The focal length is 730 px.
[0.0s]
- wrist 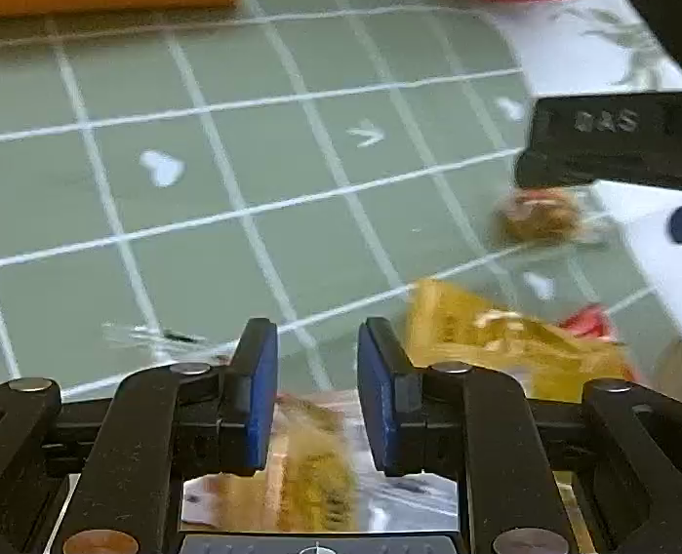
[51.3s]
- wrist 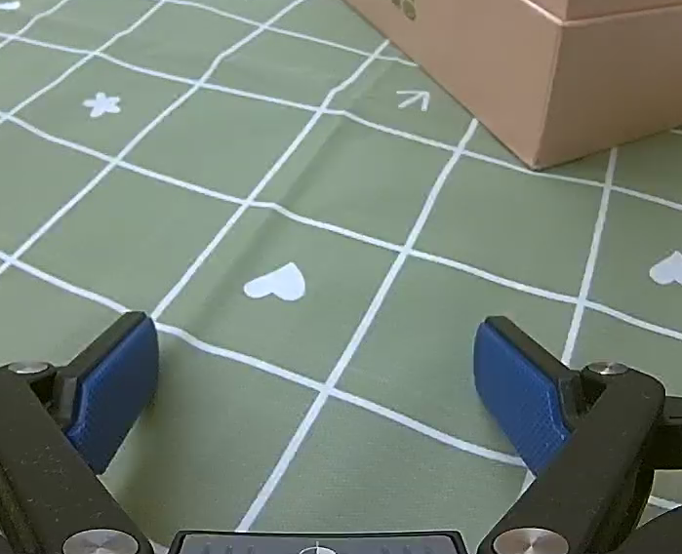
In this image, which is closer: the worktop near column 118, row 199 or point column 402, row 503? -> Point column 402, row 503.
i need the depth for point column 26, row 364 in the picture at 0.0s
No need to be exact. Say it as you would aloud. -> Twenty-one centimetres.
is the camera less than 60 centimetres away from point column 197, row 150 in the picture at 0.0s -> Yes.
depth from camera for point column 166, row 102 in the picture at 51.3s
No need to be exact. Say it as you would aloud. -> Twenty-four centimetres.
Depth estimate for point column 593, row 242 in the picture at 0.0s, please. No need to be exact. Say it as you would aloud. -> Thirty-five centimetres.
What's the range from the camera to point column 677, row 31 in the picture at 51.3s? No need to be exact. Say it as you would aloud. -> Twenty-one centimetres.
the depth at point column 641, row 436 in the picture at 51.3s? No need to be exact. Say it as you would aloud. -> Nine centimetres.
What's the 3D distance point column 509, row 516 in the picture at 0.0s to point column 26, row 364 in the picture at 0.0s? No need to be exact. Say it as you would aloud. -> Eighteen centimetres.
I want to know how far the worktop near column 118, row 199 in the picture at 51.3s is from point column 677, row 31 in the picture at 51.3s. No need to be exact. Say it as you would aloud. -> Eighteen centimetres.
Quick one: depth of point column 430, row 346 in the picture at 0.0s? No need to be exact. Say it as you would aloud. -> Twenty-five centimetres.
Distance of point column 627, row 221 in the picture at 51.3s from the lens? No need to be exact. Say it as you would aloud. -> Twenty centimetres.
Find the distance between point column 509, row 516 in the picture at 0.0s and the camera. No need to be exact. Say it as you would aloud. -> Seven centimetres.
